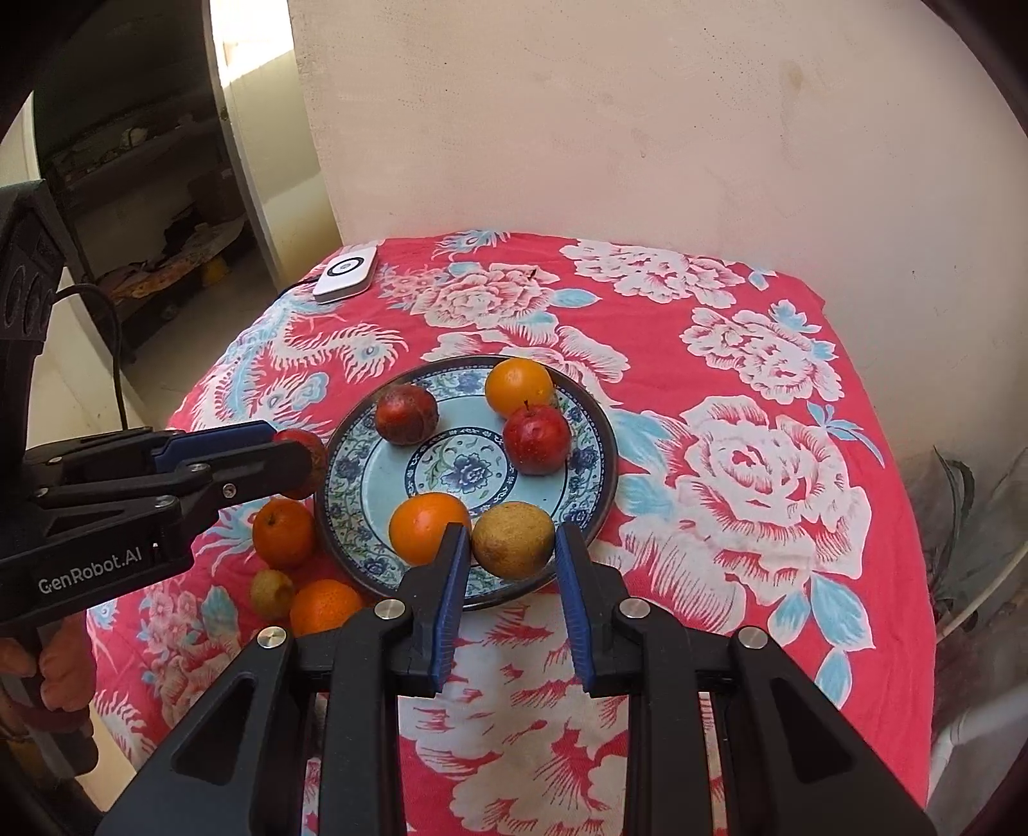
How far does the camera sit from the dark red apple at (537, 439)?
about 17.1 cm

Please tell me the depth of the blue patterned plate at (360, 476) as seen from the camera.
about 19.6 cm

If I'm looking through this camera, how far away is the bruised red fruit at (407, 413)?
about 19.0 cm

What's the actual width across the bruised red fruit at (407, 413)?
about 3.3 cm

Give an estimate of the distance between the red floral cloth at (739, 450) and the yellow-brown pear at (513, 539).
about 14.4 cm

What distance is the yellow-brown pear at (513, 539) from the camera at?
about 11.6 cm

